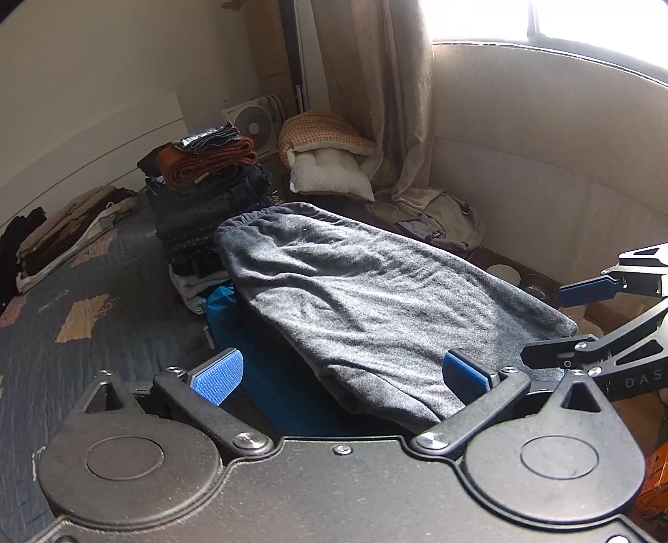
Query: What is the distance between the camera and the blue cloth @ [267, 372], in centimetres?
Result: approx. 41.3cm
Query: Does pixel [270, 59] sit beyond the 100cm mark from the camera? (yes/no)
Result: yes
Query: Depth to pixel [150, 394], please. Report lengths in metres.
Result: approx. 0.078m
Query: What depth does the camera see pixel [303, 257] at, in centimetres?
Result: approx. 42.9cm
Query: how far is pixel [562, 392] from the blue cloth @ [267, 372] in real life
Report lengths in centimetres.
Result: approx. 39.4cm
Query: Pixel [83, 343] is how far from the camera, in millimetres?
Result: approx. 567mm
